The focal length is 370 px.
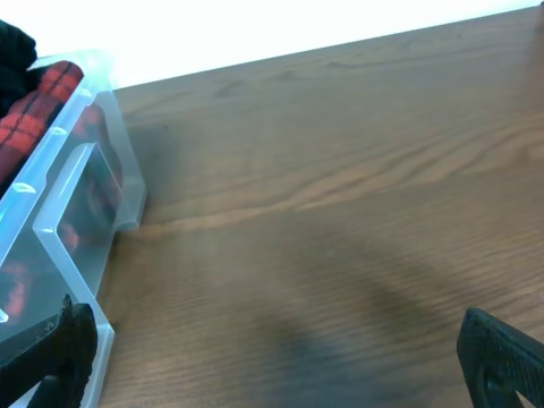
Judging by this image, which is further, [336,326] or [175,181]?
[175,181]

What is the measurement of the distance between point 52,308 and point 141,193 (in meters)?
0.172

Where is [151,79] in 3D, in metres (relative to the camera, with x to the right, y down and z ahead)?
(-0.191, -0.197, 0.583)

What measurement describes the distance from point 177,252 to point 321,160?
0.169m

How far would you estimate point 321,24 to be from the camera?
56.2cm

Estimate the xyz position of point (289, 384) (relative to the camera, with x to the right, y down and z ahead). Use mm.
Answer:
(11, 111, 226)

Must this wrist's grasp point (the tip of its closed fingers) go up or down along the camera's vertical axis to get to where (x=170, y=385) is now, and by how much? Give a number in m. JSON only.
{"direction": "down", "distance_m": 0.083}

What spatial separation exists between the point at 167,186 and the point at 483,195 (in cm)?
30.1

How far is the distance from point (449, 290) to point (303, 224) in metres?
0.124

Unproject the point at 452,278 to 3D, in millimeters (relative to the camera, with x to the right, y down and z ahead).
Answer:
(130, 53, 261)

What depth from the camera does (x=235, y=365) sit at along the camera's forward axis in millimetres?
240

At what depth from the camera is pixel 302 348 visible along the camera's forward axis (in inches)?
9.49

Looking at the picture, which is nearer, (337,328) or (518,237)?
(337,328)

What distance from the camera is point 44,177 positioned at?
0.200m

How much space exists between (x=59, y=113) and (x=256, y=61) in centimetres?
39.8

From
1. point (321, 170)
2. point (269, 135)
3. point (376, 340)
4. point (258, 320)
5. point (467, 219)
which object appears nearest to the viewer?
point (376, 340)

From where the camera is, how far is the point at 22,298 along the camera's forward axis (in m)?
0.189

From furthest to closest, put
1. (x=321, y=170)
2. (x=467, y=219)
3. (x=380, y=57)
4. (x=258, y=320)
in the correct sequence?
(x=380, y=57) → (x=321, y=170) → (x=467, y=219) → (x=258, y=320)

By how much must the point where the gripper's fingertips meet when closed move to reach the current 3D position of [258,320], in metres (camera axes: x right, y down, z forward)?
(-0.010, 0.048, 0.166)

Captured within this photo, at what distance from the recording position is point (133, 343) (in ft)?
0.858

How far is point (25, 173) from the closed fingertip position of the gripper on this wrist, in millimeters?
172

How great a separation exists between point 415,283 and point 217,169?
9.04 inches

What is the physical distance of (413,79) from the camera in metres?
0.470

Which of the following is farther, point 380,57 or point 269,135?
point 380,57

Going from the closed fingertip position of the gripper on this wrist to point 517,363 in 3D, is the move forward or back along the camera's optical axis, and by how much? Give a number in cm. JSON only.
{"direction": "back", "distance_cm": 2.3}

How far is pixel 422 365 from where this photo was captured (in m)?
0.222

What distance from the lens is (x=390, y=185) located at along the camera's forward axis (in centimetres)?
33.8
